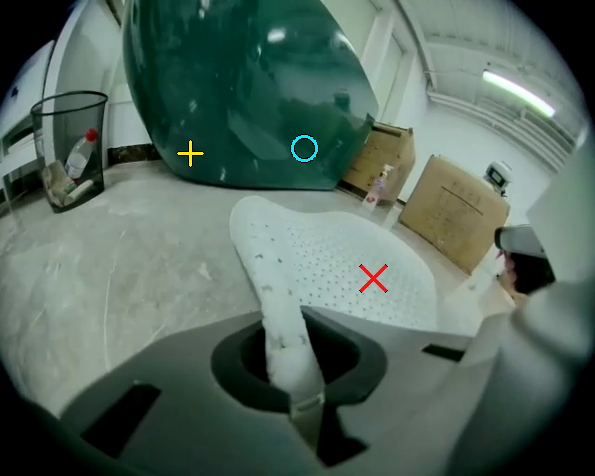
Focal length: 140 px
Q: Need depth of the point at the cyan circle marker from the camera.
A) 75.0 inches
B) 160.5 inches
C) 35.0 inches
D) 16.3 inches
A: D)
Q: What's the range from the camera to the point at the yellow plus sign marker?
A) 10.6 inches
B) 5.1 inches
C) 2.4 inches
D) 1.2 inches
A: A)
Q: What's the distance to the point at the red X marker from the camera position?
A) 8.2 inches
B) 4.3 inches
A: A)
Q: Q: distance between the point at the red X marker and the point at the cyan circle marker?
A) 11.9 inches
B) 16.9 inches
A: B)
